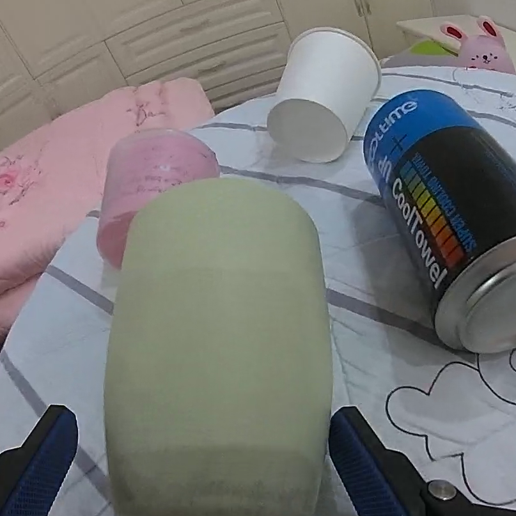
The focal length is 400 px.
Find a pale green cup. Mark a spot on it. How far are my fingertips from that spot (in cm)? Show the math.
Where the fingertips would meet: pixel (205, 418), depth ≈ 12.9 cm
Pale green cup: pixel (217, 358), depth ≈ 9.6 cm
Ahead = object depth − fingertip depth = 9.6 − 12.9 = -3.3 cm
Right of the fingertips ≈ 0.3 cm
Down from the fingertips ≈ -2.5 cm
Distance = √(ahead² + right² + down²) = √((-3.3)² + 0.3² + (-2.5)²) = 4.2 cm
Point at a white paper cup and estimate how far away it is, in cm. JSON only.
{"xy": [327, 93], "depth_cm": 20.1}
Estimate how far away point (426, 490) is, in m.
0.069
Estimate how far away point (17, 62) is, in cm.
145.0
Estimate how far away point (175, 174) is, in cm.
19.7
